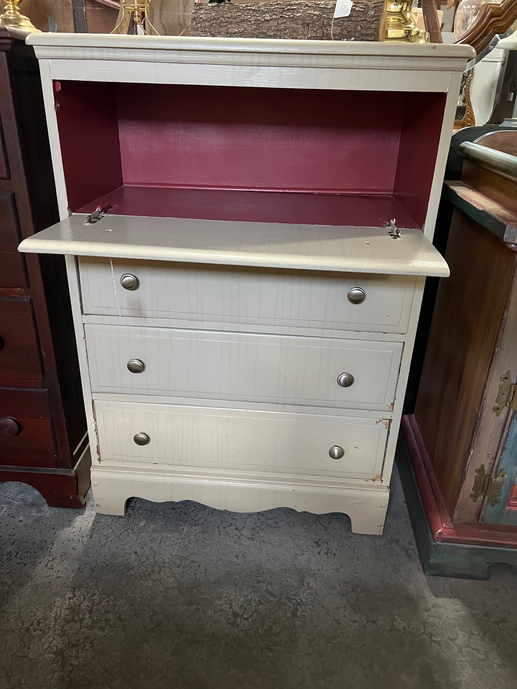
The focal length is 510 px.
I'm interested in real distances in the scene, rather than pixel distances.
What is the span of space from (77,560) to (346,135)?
4.66ft

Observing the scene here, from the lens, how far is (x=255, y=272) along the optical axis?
3.92ft

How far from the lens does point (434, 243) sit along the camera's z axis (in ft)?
5.47

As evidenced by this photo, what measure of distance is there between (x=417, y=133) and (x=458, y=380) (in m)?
0.65

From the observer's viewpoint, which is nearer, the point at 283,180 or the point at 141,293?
the point at 141,293

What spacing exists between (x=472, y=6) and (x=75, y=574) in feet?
6.38

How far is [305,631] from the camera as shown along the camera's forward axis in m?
1.24

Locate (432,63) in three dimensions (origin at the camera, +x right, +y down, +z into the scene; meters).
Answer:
(0.35, -0.57, 1.03)

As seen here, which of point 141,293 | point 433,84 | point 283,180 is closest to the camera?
point 433,84

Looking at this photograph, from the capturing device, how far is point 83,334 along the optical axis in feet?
4.27

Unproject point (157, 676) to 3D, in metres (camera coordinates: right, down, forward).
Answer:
(-0.22, 0.74, 1.13)

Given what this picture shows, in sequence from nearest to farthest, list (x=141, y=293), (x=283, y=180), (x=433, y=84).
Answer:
(x=433, y=84) < (x=141, y=293) < (x=283, y=180)

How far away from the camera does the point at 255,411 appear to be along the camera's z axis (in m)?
1.36

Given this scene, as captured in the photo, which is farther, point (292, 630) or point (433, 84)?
point (292, 630)

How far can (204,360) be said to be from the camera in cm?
130

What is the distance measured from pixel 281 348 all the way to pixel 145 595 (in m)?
0.73

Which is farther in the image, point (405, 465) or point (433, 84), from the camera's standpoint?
point (405, 465)

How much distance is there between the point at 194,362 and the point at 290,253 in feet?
1.43

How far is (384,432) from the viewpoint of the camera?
1.36 meters

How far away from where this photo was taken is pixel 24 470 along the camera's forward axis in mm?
1529

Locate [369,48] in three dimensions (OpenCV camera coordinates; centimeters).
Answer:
(22, -59, 102)

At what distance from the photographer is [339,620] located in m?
1.27

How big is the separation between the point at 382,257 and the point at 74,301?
2.46 ft
